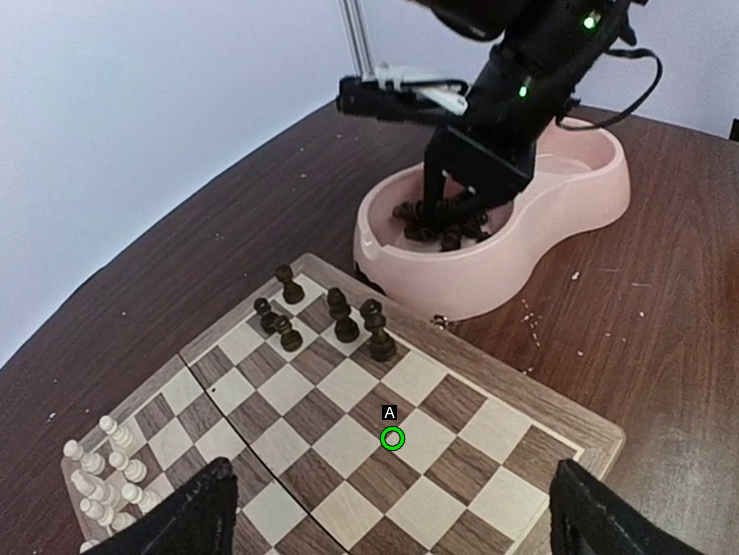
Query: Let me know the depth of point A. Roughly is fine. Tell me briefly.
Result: The camera is 0.22 m from point A.
